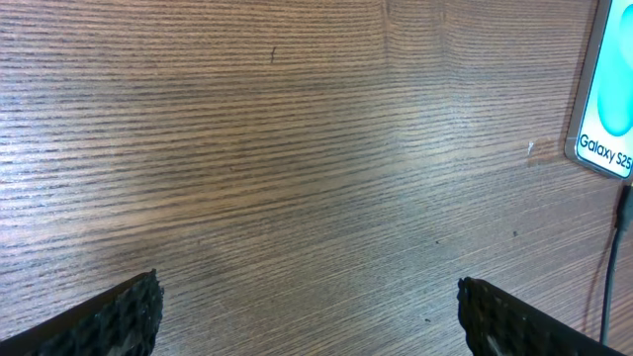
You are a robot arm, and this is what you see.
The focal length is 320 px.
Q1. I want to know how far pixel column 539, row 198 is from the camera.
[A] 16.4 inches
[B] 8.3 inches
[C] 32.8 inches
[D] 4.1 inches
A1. B

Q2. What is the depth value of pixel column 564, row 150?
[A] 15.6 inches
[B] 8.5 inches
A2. B

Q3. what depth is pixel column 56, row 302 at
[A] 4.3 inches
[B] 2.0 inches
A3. A

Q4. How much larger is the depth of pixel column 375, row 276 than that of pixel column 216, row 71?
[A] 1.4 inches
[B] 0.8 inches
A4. A

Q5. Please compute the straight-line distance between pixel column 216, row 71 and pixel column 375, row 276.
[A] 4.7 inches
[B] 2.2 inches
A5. A

